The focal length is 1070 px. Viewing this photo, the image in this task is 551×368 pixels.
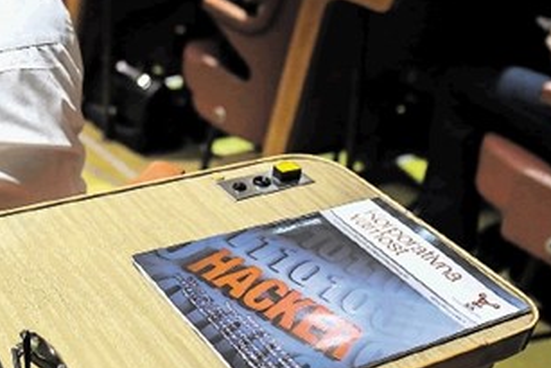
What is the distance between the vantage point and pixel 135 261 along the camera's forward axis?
43.7 inches

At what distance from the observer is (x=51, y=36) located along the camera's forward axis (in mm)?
1276

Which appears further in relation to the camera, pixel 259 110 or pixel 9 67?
pixel 259 110

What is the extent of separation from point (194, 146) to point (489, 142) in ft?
4.11

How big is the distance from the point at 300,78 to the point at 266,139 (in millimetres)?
252

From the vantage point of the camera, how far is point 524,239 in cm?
233

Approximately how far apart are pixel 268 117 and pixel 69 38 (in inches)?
63.0

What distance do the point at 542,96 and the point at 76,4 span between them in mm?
1613

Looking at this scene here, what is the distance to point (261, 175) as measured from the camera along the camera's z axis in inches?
52.3

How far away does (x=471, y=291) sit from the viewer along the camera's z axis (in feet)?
3.70

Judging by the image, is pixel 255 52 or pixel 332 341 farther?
pixel 255 52

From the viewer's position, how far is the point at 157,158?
330 centimetres

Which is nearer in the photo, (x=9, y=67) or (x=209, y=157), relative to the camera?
(x=9, y=67)

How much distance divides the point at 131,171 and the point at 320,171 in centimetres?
190

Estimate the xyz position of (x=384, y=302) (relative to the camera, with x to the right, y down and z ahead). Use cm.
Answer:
(11, 12, 109)

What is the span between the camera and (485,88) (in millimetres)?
2466

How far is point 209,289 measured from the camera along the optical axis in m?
1.07

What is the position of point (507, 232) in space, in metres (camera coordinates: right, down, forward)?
(0.49, 0.10, 2.38)

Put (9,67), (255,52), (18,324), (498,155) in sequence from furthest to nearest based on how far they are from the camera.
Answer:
1. (255,52)
2. (498,155)
3. (9,67)
4. (18,324)

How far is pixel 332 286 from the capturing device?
3.63 feet

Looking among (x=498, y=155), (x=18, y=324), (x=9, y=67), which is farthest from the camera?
(x=498, y=155)

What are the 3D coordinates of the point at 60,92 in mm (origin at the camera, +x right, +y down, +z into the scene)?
(-263, -112, 1288)
